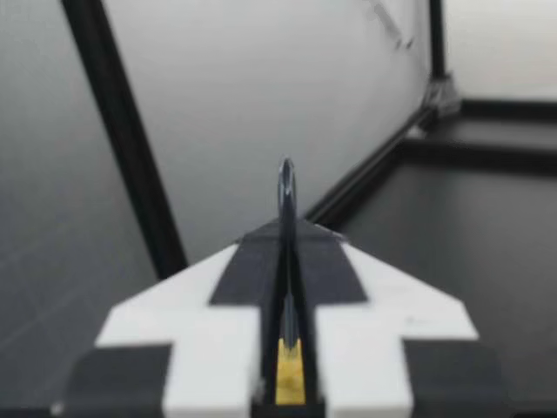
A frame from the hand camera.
**From where the camera is, is point 476,252 the more distant one compared to point 157,230? Write 1 for yes and 0 for no.**
1

**Give me the range from the camera to point 530,151.**
about 66.4cm

**What's the distance to point 392,187 from the camera position?**
about 66.6cm

**Roughly how much farther back than point 52,63 is point 474,172?**
about 33.1cm

**Estimate depth: point 508,158.**
about 67.7cm

**Estimate the true distance between point 392,187 and point 157,230.**
about 34.3cm

**Please compute the straight-line distance between point 476,252 and point 52,63.**
about 38.6cm

